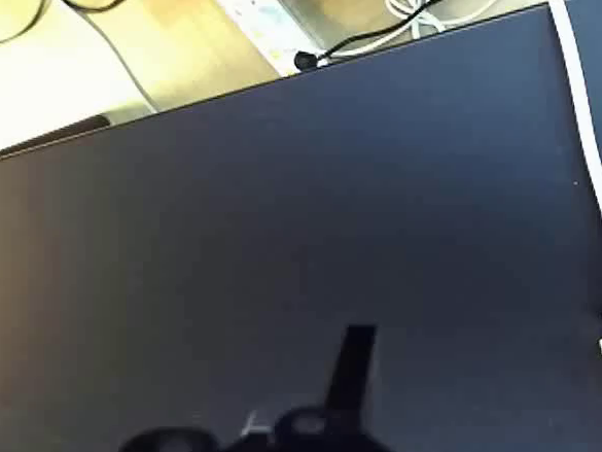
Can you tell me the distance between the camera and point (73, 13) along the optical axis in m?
1.551

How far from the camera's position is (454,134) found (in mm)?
545

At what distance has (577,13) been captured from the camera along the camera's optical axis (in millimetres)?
502

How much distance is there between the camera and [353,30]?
1.386 m

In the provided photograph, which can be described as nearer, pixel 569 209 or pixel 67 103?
pixel 569 209

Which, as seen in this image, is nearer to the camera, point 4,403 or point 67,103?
point 4,403

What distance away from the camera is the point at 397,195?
568 millimetres

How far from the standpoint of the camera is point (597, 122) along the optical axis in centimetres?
52.0

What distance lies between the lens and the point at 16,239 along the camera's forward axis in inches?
25.33

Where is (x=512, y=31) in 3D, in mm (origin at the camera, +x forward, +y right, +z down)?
(514, 146, -135)

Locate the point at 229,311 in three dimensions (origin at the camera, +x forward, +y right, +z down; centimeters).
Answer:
(62.8, -5.5, 6.9)

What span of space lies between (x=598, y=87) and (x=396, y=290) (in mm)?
217

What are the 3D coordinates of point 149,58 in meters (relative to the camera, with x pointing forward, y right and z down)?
(1.543, -0.278, -0.317)

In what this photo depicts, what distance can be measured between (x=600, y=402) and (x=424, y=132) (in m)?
0.269

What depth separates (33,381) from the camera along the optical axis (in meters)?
0.684

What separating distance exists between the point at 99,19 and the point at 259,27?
326 mm

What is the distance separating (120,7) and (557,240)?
117.5 centimetres

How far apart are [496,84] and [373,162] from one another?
0.106 m

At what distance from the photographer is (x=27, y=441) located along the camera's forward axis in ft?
2.320

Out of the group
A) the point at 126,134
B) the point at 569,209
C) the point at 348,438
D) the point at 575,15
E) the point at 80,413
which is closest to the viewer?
the point at 348,438

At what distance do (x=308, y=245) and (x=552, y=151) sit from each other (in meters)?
0.199

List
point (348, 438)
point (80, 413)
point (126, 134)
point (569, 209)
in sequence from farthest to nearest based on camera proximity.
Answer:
point (80, 413)
point (126, 134)
point (569, 209)
point (348, 438)
